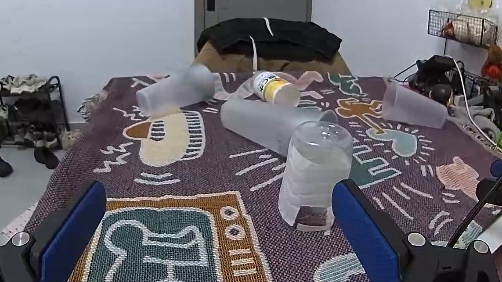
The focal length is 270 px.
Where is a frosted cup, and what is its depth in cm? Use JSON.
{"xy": [189, 87], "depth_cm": 55.0}
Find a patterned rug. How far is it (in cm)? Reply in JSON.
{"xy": [191, 261], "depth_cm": 21.6}
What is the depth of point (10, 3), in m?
1.485
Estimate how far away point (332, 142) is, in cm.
22.5
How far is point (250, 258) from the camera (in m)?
0.216
